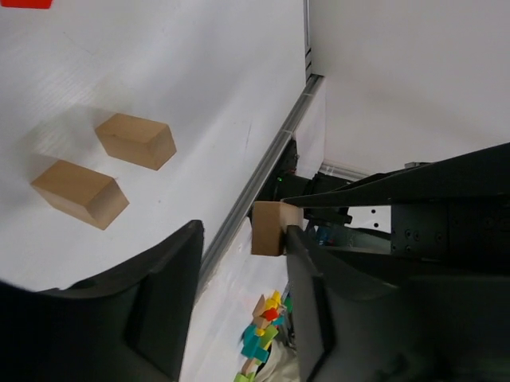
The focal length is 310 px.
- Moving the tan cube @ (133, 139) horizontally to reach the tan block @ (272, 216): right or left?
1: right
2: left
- 1
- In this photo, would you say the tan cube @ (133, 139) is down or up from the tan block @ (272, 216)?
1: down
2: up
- 2
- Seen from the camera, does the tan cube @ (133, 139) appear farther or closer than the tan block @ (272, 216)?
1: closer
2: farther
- 2
